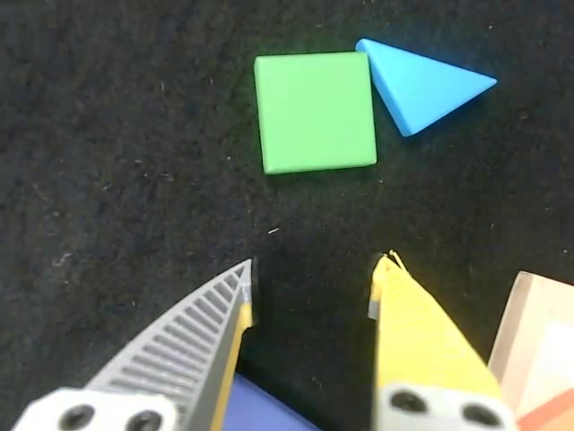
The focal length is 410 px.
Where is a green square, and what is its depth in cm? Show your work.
Position in the image: (314, 96)
Edges: (310, 54), (320, 169)
Apparent size = sqrt((320 - 310)^2 + (169 - 54)^2) = 115 px
Real size ≈ 3.6 cm
Distance from the camera = focal length * real size / apparent size = 410 * 3.6 / 115 = 12.8 cm
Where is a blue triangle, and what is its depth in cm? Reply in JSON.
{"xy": [421, 89], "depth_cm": 13.5}
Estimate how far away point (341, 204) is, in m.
0.141
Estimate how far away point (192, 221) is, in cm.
13.5
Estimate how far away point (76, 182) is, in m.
0.130
